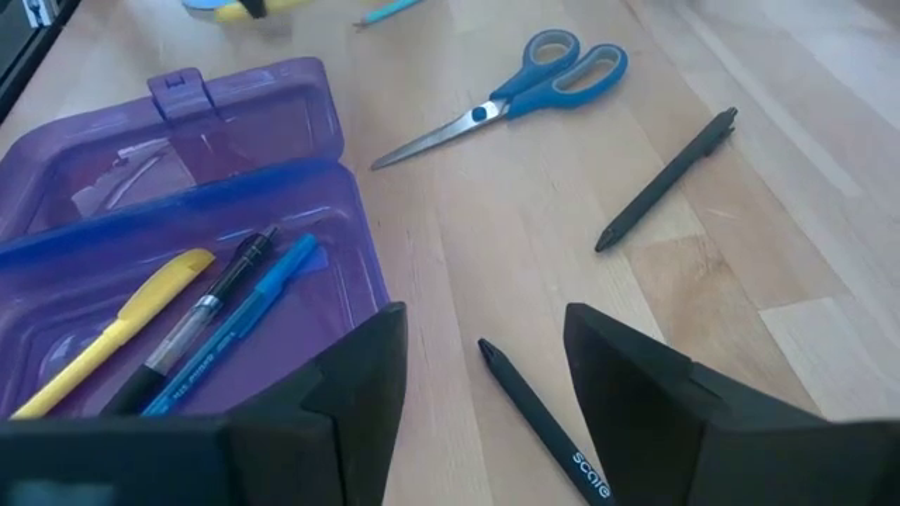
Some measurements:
<question>If the arm must approach the scissors from the side without crossing over the black pen seen at (713, 134) in the image, should it come from the right or left?</question>
<answer>Left</answer>
<question>To close up the packing gap between the gripper and the dark pen seen at (138, 391), which direction should the dark pen seen at (138, 391) be pushed, as seen from the camera, right or left?</question>
<answer>Right</answer>
<question>If the picture were gradually cropped from its right side, which of the scissors or the blue pen seen at (248, 314) would survive longer?</question>
<answer>The blue pen</answer>
<question>If the photo is trimmed a little at a time from the bottom, which of the dark pen seen at (138, 391) or the yellow pen seen at (186, 266) gets cut off first?</question>
<answer>The dark pen</answer>
<question>If a laser pointer's dot moved from the blue pen seen at (248, 314) to the black pen seen at (713, 134) on a screen displaying this picture, would it travel left or right?</question>
<answer>Right</answer>
<question>If the dark pen seen at (138, 391) and the scissors were slid sideways until both sat on one line of sight from the camera, which would be hidden behind the other, the scissors or the dark pen seen at (138, 391)?</question>
<answer>The scissors</answer>
